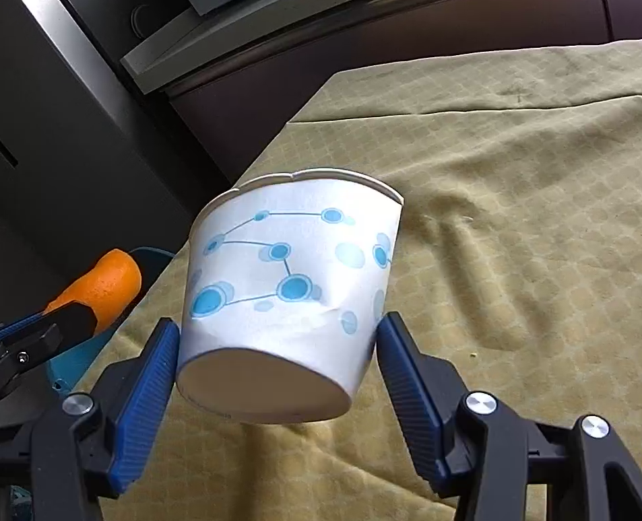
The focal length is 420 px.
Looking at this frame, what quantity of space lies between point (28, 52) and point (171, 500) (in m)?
0.75

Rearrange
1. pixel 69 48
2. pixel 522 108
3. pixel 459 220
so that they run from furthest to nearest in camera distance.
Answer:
pixel 69 48 → pixel 522 108 → pixel 459 220

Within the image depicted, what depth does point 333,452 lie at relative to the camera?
0.514 feet

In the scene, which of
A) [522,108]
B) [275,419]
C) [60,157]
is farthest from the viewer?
[60,157]

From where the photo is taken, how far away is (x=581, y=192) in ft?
0.58

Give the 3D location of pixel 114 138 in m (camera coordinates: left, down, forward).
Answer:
(0.372, -0.219, 0.660)

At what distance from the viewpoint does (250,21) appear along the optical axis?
1.667ft

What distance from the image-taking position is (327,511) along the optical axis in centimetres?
14.0

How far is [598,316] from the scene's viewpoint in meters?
0.14

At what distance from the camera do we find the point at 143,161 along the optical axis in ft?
2.26

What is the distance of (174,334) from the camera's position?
4.46 inches

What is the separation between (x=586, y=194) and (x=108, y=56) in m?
0.75

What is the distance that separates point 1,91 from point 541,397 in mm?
999

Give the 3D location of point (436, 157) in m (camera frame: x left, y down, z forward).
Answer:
(-0.072, -0.061, 0.242)

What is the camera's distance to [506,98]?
0.817ft

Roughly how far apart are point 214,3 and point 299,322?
0.81 meters

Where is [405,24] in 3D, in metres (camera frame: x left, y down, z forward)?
(-0.114, -0.292, 0.453)

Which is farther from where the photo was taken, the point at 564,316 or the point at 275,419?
the point at 564,316

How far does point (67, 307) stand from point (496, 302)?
18.5cm

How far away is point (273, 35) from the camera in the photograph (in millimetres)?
521

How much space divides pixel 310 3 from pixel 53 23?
1.464ft
